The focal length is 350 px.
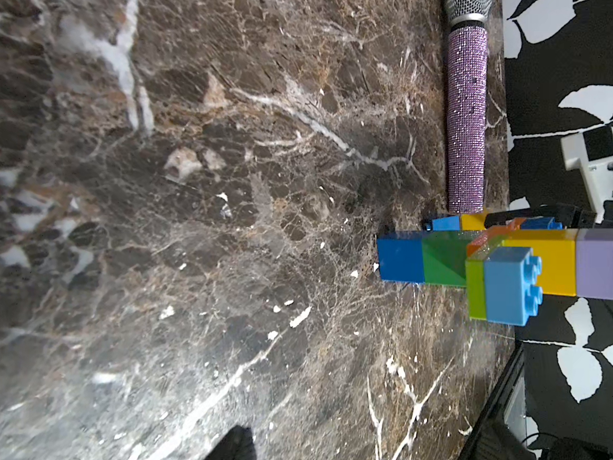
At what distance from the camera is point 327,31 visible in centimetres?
23.6

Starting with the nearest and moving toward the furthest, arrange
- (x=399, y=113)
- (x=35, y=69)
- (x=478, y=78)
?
(x=35, y=69)
(x=399, y=113)
(x=478, y=78)

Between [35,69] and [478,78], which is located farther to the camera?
[478,78]

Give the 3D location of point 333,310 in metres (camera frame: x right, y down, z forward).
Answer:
(0.019, 0.050, 0.237)

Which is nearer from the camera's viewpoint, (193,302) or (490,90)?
(193,302)

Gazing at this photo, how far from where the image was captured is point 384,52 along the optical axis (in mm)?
288

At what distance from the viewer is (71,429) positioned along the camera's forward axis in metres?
0.14

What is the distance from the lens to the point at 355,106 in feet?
0.85

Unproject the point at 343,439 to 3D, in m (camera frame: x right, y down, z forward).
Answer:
(0.027, 0.136, 0.241)

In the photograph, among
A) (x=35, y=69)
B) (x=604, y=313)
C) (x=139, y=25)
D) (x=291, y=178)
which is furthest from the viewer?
(x=604, y=313)

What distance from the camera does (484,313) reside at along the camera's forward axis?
17.7 centimetres

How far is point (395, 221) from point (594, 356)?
61.4 cm

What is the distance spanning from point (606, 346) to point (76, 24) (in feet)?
2.73

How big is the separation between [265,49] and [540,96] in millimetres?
642

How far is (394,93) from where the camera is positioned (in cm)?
29.8

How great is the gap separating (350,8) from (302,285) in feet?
0.61

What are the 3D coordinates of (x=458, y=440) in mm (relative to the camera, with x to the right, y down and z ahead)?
(187, 241, 404)

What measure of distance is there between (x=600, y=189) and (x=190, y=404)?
394mm

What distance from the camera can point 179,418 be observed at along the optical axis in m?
0.16

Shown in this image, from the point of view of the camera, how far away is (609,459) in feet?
1.16

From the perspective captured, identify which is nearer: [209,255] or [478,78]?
[209,255]

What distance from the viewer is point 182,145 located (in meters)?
0.17

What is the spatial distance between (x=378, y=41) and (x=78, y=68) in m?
0.21
